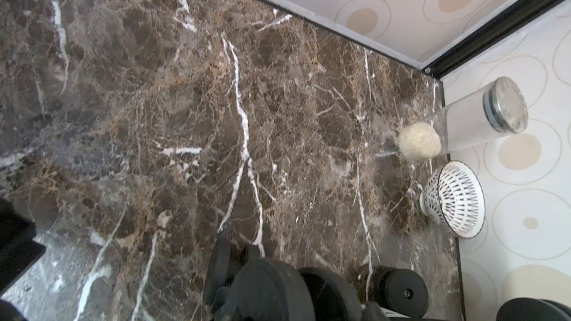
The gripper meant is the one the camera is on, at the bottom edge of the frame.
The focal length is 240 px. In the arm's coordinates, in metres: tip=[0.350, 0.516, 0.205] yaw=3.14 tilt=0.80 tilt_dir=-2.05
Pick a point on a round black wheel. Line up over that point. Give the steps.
Round black wheel: pixel (268, 293)
Going straight down, the gripper lands at: (302, 317)
Gap right in the picture: about -0.017 m
Gap up in the picture: about 0.010 m
Picture right, in the arm's axes = (cos(yaw), sin(yaw)) = (cos(3.14), sin(3.14)) = (-1.000, 0.002)
Picture up, in the arm's axes = (-sin(yaw), cos(yaw)) = (-0.002, -1.000)
Move = gap right * picture right + gap up * picture up = -0.017 * (-1.000, 0.002) + 0.010 * (-0.002, -1.000) = (0.017, -0.010) m
New position = tip + move = (0.350, 0.516) + (0.017, -0.010) = (0.367, 0.506) m
Length of the move = sqrt(0.017^2 + (-0.010)^2) = 0.01972 m
Lined up before moving (within 0.02 m)? 0.01972 < 0.02, so yes
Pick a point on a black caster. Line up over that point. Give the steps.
Black caster: pixel (402, 294)
Going straight down, the gripper lands at: (302, 317)
Gap right in the picture: about 0.220 m
Gap up in the picture: about -0.036 m (measured in the arm's xy plane; from this camera angle, the point appears above the landing spot)
Picture right, in the arm's axes = (cos(yaw), sin(yaw)) = (cos(3.14), sin(3.14)) = (-1.000, 0.002)
Picture up, in the arm's axes = (-sin(yaw), cos(yaw)) = (-0.002, -1.000)
Move = gap right * picture right + gap up * picture up = 0.220 * (-1.000, 0.002) + (-0.036) * (-0.002, -1.000) = (-0.220, 0.036) m
New position = tip + move = (0.350, 0.516) + (-0.220, 0.036) = (0.130, 0.552) m
Length of the move = sqrt((-0.220)^2 + 0.036^2) = 0.223 m
Lined up before moving (within 0.02 m)? 0.223 >= 0.02, so no
